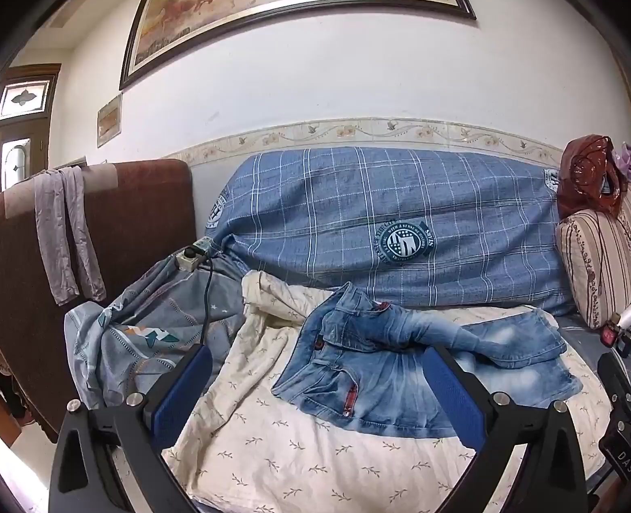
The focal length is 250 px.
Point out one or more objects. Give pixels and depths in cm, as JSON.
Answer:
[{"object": "grey printed cloth", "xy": [155, 324], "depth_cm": 38.5}, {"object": "jeans", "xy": [402, 361], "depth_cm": 39.8}, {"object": "power strip", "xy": [193, 255], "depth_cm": 63.9}, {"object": "cream leaf-print sheet", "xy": [309, 462], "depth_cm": 24.3}]

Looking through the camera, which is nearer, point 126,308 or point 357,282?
point 126,308

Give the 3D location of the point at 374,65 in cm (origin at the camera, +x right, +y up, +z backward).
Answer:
(22.5, 74.7, -73.1)

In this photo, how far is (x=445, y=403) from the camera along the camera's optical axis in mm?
82

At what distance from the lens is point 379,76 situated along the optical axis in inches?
29.34

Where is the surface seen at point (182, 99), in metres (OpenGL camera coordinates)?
(-0.639, 0.774, -0.898)

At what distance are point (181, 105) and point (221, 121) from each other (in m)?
0.279

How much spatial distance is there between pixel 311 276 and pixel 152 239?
2.105 feet

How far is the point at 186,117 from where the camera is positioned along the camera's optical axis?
92.8cm

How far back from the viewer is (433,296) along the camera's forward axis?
54.3 cm

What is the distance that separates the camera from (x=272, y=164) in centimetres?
70.9

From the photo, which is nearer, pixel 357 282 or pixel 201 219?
pixel 357 282

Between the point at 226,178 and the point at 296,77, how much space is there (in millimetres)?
521

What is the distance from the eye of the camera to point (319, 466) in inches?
9.31

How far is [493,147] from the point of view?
0.728 m

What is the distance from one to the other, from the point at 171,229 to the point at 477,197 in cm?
109.0

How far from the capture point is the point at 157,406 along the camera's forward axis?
6.0 cm

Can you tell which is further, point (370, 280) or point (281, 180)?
point (281, 180)
